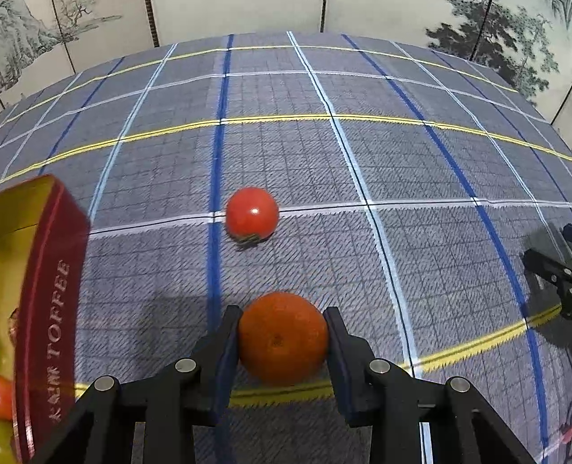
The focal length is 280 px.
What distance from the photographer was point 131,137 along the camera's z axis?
0.734 ft

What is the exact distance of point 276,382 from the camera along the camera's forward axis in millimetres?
92

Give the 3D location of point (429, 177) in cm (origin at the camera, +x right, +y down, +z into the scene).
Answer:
(11.9, -4.6, 20.4)

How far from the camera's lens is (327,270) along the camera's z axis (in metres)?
0.156

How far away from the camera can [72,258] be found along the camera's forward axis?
138mm

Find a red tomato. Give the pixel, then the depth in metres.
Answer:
(252, 213), 0.146 metres

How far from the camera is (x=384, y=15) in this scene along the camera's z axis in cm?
58.0

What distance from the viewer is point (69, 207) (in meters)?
0.140

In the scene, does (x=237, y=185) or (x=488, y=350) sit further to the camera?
(x=237, y=185)

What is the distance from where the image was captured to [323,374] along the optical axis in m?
0.124

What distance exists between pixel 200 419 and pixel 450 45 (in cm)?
98.8

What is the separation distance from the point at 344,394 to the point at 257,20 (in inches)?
34.02

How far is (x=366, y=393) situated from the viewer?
0.215 feet

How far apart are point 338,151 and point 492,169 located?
170 mm

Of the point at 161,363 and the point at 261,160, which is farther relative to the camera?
the point at 261,160

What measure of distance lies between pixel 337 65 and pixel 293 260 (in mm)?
297

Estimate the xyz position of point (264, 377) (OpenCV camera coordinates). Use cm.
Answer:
(-0.8, 5.4, 9.2)

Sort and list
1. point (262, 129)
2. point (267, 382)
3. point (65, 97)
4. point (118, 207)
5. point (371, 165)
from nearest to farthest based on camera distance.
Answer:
point (267, 382) → point (118, 207) → point (371, 165) → point (262, 129) → point (65, 97)
